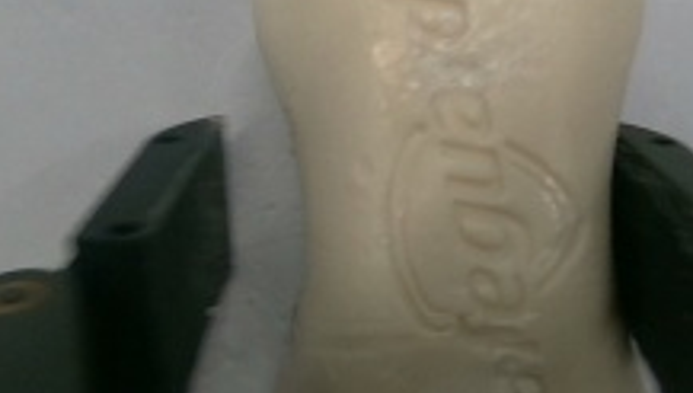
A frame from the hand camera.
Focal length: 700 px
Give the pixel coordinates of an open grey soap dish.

I'd need a view that shows the open grey soap dish, and this one doesn't.

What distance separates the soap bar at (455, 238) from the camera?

About 7.5cm from the camera.

